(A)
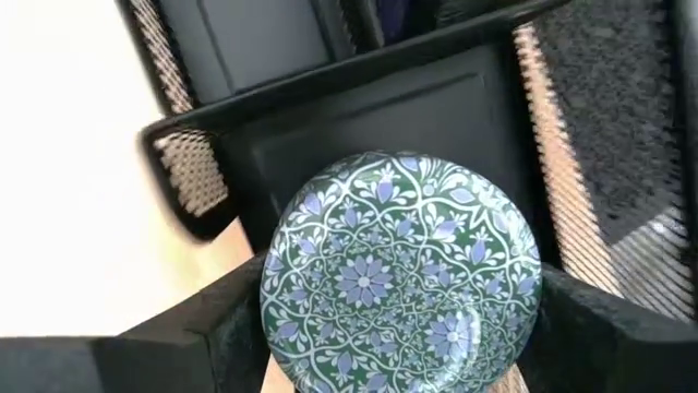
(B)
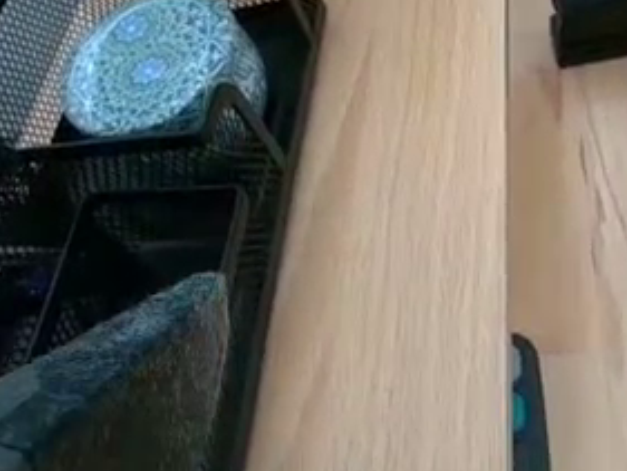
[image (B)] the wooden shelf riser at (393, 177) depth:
0.226 metres
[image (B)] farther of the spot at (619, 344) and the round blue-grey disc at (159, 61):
the spot at (619, 344)
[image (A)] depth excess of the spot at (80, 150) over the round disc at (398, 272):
0.028 metres
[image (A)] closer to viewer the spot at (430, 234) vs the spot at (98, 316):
the spot at (430, 234)
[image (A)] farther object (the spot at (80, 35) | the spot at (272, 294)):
the spot at (80, 35)
